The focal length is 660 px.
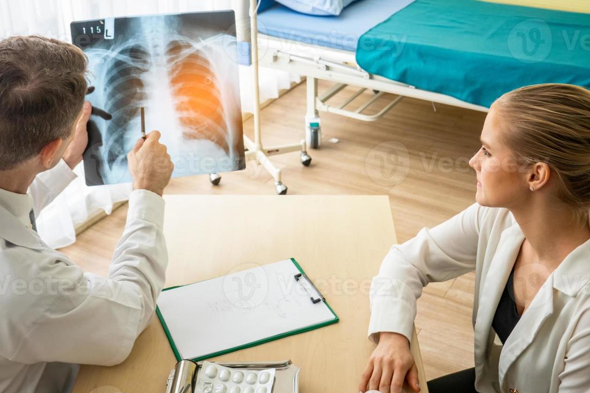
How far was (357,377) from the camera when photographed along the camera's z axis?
119cm

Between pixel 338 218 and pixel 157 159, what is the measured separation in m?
0.47

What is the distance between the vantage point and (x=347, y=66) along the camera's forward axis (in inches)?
128

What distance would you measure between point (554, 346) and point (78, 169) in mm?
2193

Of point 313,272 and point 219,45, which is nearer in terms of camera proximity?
point 313,272

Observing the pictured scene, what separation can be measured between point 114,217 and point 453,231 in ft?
6.42

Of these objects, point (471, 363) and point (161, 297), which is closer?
point (161, 297)

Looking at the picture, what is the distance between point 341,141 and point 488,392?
7.66 feet

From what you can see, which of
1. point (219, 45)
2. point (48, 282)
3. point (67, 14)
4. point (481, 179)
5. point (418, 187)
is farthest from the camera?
point (418, 187)

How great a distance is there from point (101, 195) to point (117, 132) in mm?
1303

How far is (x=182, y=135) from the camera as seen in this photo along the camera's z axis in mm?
1916

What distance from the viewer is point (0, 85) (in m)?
1.11

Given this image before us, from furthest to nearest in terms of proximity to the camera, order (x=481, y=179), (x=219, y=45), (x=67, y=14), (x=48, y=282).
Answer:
(x=67, y=14)
(x=219, y=45)
(x=481, y=179)
(x=48, y=282)

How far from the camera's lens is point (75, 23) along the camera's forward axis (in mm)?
1699

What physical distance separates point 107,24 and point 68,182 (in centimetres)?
46

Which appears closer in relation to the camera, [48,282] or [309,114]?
[48,282]

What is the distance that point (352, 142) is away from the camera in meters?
3.66

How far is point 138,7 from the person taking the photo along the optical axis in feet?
9.62

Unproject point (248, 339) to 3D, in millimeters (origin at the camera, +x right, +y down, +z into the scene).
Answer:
(-87, 271, 1259)

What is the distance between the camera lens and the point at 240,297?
1372 mm

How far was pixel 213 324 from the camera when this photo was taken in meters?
1.30

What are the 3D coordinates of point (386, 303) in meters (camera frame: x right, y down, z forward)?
(0.18, 0.21, 1.31)

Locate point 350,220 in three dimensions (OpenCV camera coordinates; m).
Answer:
(0.14, 0.06, 1.64)
